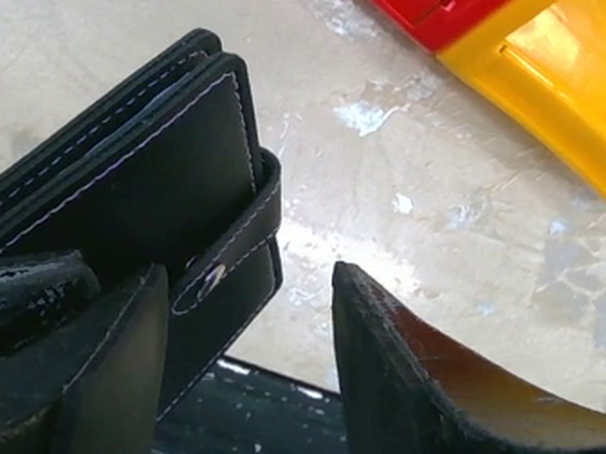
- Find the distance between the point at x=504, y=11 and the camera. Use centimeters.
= 26.3
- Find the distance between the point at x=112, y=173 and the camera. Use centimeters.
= 11.8
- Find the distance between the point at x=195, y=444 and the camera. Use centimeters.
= 38.1
